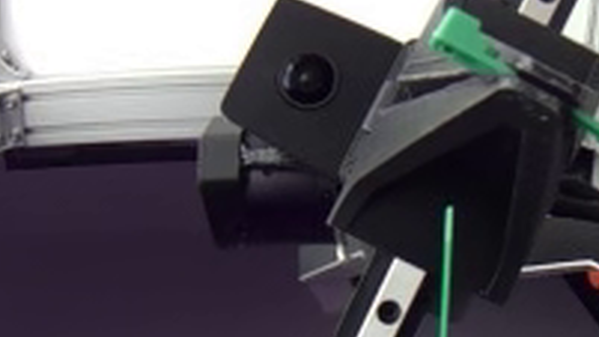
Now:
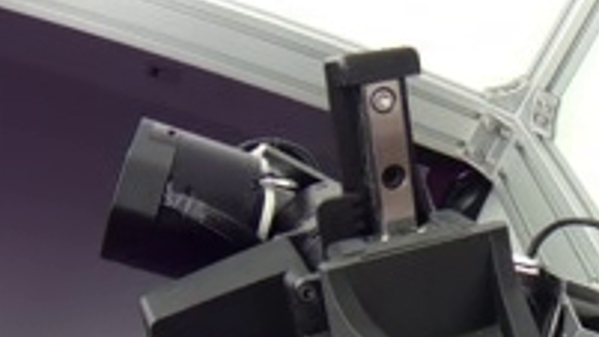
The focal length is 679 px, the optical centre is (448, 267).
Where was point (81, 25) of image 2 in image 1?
[158, 134]
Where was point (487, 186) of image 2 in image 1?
[591, 155]
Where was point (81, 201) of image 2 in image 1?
out of view
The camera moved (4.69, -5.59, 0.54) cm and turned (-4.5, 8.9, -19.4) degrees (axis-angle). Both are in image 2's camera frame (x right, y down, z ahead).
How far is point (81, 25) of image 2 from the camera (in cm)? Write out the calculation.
Match in image 1: (158, 134)
Lens distortion: too large to triangulate
Depth by eye ≈ 63.1 cm
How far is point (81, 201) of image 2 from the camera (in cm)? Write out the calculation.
Match in image 1: out of view, so can't triangulate
Depth by eye ≈ 199.9 cm
